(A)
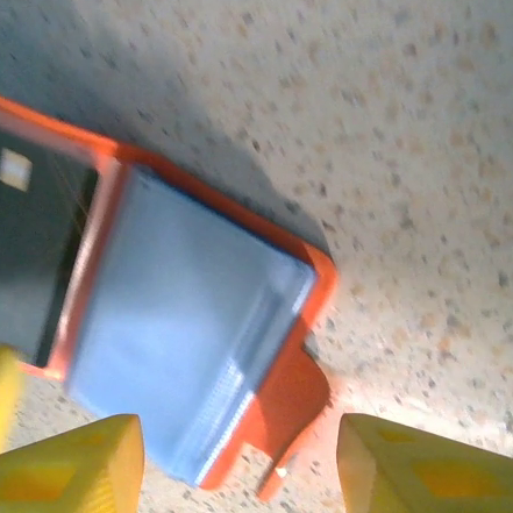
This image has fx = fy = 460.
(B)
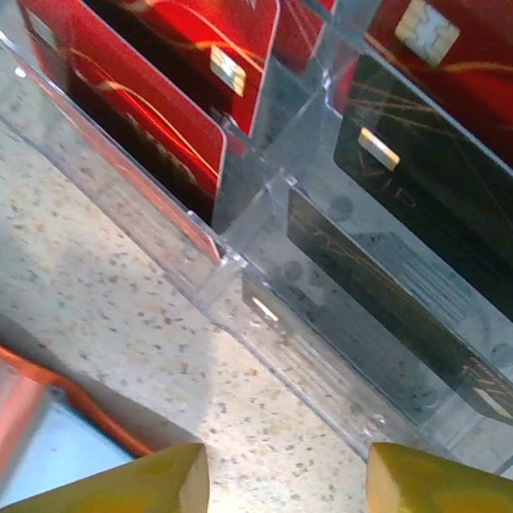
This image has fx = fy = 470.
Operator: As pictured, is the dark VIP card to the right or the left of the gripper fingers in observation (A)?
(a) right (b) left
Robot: (b)
